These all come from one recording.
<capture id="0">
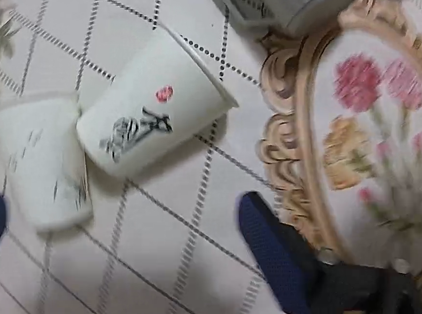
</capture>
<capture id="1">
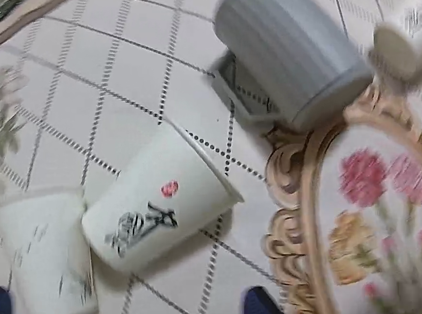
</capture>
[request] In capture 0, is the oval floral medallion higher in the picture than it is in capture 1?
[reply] Yes
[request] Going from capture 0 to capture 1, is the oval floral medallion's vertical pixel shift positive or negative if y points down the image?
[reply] Positive
